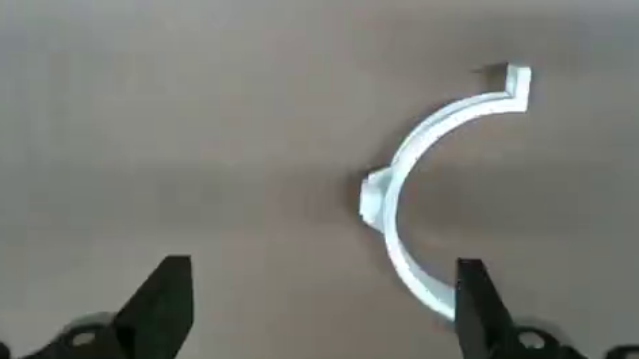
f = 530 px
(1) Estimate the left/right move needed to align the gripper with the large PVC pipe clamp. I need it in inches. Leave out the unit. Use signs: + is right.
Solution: 0.8
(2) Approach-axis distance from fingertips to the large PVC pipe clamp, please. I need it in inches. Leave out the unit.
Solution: 4.4
